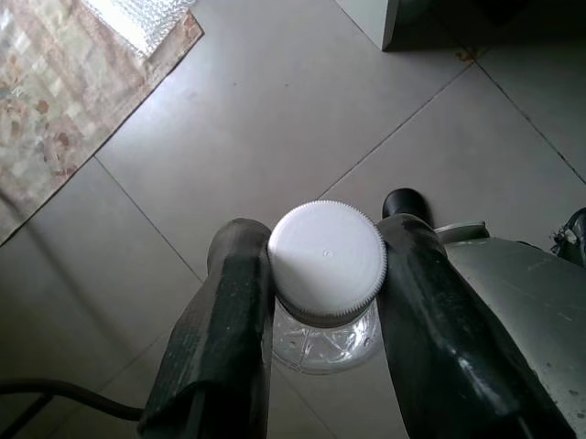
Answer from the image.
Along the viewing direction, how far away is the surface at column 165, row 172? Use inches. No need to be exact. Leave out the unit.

27

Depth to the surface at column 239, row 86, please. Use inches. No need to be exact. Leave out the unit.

25

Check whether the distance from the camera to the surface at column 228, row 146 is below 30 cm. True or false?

false

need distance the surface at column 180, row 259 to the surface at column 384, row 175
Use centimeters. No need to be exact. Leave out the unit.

40

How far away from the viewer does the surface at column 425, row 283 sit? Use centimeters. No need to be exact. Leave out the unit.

7

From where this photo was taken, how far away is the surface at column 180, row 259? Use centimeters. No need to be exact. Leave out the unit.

69

